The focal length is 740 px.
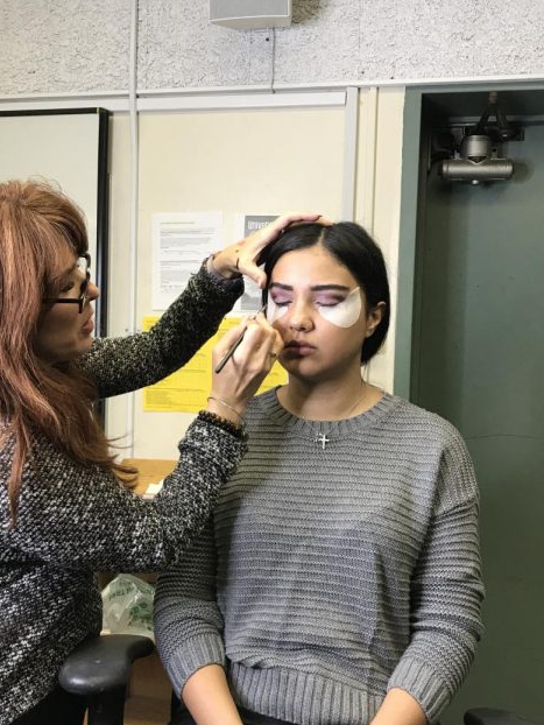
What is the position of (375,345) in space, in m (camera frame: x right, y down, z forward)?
(0.19, -0.03, 1.37)

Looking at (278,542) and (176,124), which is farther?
(176,124)

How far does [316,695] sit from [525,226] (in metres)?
1.46

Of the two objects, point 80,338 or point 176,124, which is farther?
point 176,124

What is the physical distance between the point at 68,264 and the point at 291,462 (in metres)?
0.48

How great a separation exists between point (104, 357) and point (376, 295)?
522 millimetres

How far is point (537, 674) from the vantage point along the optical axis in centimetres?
208

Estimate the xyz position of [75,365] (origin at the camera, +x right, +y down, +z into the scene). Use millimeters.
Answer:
(-342, 5, 1271)

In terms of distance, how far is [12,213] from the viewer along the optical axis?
968 millimetres

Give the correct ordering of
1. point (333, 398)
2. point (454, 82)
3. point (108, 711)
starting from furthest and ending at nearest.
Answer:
point (454, 82) > point (333, 398) > point (108, 711)

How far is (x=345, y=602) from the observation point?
112cm

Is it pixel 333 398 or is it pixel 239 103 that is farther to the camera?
pixel 239 103

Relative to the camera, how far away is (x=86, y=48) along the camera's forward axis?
206 centimetres

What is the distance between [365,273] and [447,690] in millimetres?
657

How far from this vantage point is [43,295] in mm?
984

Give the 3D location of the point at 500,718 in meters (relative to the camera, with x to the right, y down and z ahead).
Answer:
(0.32, 0.50, 1.03)

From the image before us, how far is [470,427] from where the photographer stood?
210cm

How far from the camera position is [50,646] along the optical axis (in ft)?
3.43

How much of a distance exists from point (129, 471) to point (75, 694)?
329 millimetres

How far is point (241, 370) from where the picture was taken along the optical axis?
3.56ft

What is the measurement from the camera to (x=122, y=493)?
101 centimetres

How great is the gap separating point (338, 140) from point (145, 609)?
1.29 meters

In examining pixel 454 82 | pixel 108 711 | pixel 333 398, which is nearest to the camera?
pixel 108 711
